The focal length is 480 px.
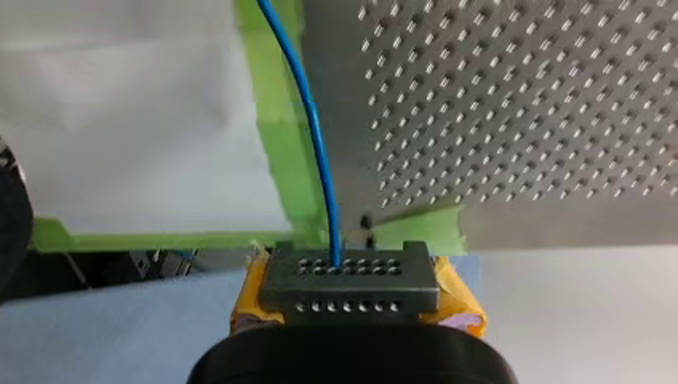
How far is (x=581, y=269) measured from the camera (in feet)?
1.540

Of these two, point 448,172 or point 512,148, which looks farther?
point 448,172

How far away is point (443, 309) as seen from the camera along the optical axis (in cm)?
11.0

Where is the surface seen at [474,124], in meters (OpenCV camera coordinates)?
(0.095, -0.058, 0.345)

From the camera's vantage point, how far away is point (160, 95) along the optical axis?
1.191 ft

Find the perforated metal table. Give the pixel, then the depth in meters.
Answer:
(512, 104), 0.332 meters

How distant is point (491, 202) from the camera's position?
1.308ft

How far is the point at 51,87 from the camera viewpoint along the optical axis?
38.3cm

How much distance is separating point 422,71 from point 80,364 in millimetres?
478

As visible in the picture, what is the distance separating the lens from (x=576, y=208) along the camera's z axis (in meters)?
0.394

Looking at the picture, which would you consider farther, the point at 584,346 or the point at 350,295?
the point at 584,346

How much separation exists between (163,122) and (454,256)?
29.0cm

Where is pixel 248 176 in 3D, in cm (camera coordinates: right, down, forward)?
(-7.9, -2.4, 40.8)

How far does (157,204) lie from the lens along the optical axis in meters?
0.451

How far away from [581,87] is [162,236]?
395 mm

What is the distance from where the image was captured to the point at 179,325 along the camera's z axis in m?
0.500

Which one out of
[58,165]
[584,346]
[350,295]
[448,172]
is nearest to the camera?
[350,295]

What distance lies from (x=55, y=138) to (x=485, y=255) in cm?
40.5
